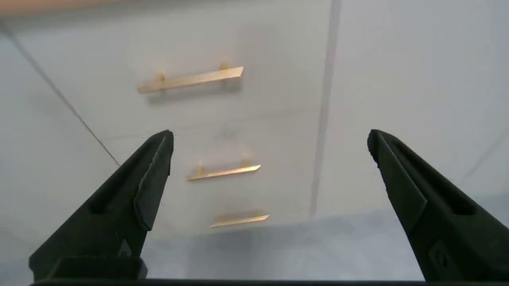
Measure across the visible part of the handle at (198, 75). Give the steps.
Physical size ≈ 15.4 cm
Opposite edges: (138, 86), (243, 68)
Size in the image = √((243 - 138)² + (86 - 68)²) = 107 px
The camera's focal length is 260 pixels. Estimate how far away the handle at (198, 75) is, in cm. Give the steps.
Distance from the camera = focal length · physical size / size in the image = 260 · 15.4 / 107 = 37.4 cm
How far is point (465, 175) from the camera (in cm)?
67.9
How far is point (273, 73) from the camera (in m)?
0.388
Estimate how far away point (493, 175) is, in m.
0.700
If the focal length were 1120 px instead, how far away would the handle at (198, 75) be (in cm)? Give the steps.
Distance from the camera = focal length · physical size / size in the image = 1120 · 15.4 / 107 = 161.2 cm
